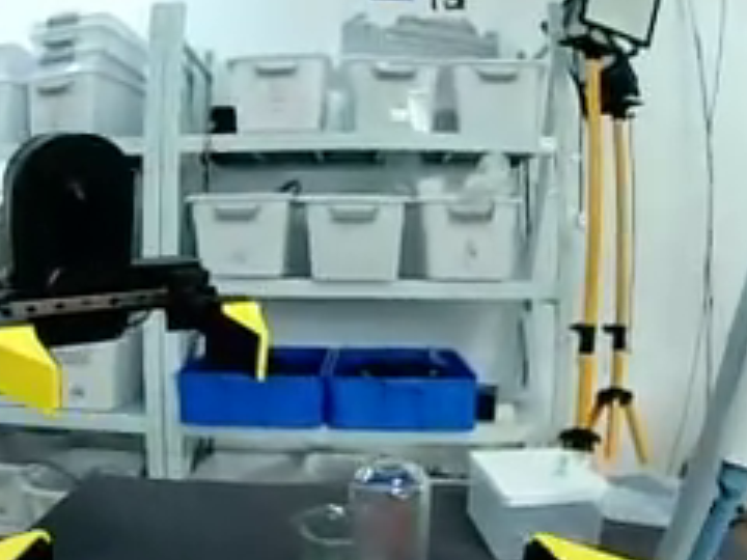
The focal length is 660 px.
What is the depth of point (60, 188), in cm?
31.2
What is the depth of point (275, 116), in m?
1.82
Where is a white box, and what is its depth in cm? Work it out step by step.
Pixel: (353, 225)
Endpoints: (309, 236), (403, 236)
Size in pixels = 403 - 309 = 94 px
True size ≈ 25.3 cm
Depth = focal length * true size / size in pixels = 660 * 25.3 / 94 = 177.6 cm
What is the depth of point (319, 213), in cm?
175.9
